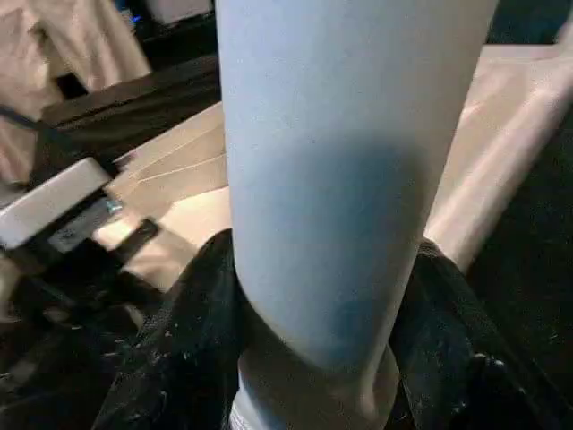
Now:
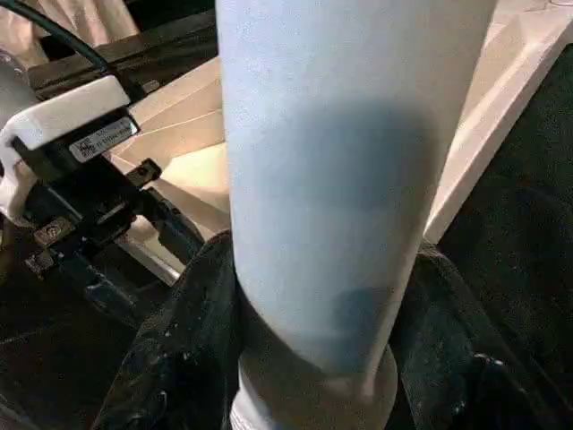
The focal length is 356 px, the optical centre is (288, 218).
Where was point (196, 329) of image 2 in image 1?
on the gripper
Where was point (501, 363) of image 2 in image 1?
on the gripper
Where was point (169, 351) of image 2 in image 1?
on the gripper
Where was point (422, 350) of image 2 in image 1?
on the gripper
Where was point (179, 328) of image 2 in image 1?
on the gripper
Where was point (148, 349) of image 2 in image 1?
on the gripper
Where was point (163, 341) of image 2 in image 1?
on the gripper
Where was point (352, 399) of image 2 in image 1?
on the gripper
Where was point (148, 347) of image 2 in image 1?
on the gripper
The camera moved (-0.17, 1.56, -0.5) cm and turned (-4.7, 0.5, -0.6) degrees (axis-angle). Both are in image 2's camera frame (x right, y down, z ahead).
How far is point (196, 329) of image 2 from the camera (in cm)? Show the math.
Match in image 1: it moves with the camera, so can't triangulate
Depth ≈ 6.4 cm
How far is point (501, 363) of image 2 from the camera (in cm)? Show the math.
Match in image 1: it moves with the camera, so can't triangulate
Depth ≈ 5.9 cm
